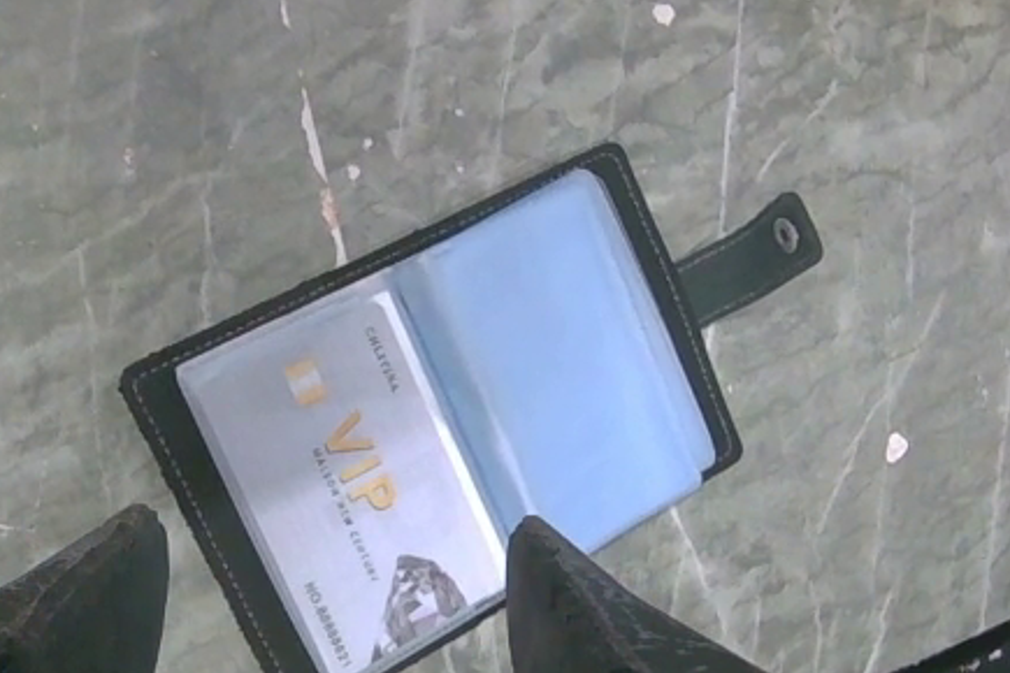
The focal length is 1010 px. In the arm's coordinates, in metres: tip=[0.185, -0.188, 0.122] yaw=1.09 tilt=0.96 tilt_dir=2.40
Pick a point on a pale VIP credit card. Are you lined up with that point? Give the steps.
Pale VIP credit card: pixel (314, 404)
Spot straight below the gripper: (199, 489)
Error right in the image ≈ 0.028 m
Error up in the image ≈ 0.022 m
Image right, in the arm's axes = (cos(yaw), sin(yaw)) = (cos(1.09), sin(1.09)) = (0.462, 0.887)
Image up, in the arm's axes = (-sin(yaw), cos(yaw)) = (-0.887, 0.462)
Move = error right × image right + error up × image up = 0.028 × (0.462, 0.887) + 0.022 × (-0.887, 0.462) = (-0.007, 0.035) m
Goal = tip + move = (0.185, -0.188) + (-0.007, 0.035) = (0.178, -0.153) m
Length of the move = √((-0.007)² + 0.035²) = 0.036 m
Lined up (within 0.02 m)? 0.036 ≥ 0.02, so no
